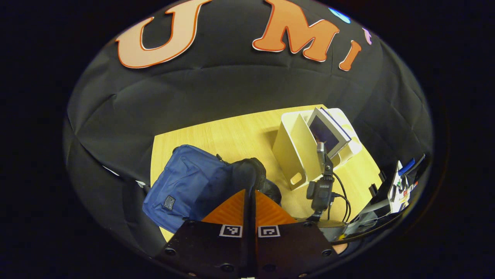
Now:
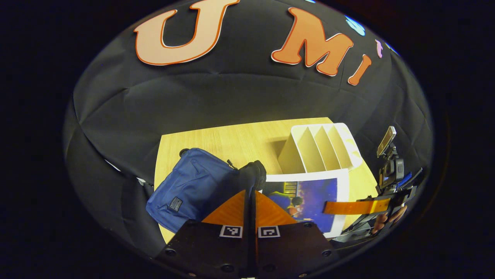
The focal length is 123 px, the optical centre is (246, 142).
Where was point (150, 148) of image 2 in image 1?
[145, 149]
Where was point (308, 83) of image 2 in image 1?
[297, 69]
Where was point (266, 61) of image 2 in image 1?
[248, 51]
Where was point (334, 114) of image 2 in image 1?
[329, 101]
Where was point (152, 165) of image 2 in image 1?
[148, 166]
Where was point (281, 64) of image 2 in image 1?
[264, 52]
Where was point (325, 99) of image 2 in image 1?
[317, 85]
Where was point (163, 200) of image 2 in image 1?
[157, 199]
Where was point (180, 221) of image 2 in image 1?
[175, 219]
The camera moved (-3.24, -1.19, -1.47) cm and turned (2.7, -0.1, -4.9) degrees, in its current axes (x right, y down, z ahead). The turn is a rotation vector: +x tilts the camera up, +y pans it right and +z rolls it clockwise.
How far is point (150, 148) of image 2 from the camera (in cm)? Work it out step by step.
In image 1: (145, 149)
Lens distortion: too large to triangulate
Depth by eye: about 51.5 cm
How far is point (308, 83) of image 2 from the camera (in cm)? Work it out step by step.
In image 1: (297, 69)
Lens distortion: too large to triangulate
Depth by eye: about 44.8 cm
